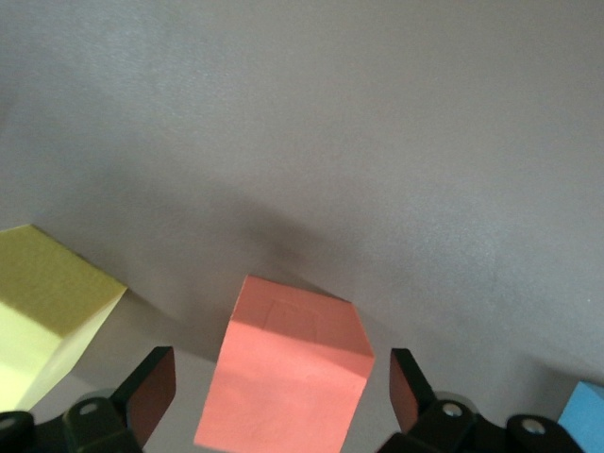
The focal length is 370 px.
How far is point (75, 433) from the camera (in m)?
0.09
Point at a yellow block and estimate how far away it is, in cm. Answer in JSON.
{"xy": [58, 299], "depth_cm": 15.7}
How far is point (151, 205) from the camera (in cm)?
19.1
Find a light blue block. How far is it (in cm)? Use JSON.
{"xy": [581, 419], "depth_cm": 21.6}
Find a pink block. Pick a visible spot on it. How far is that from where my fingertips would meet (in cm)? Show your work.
Where the fingertips would meet: at (282, 368), depth ≈ 16.4 cm
Pink block: at (294, 365), depth ≈ 14.7 cm
Ahead = object depth − fingertip depth = 14.7 − 16.4 = -1.7 cm
Right of the fingertips ≈ 0.6 cm
Down from the fingertips ≈ -0.8 cm
Distance = √(ahead² + right² + down²) = √((-1.7)² + 0.6² + (-0.8)²) = 2.0 cm
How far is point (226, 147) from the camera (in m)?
0.19
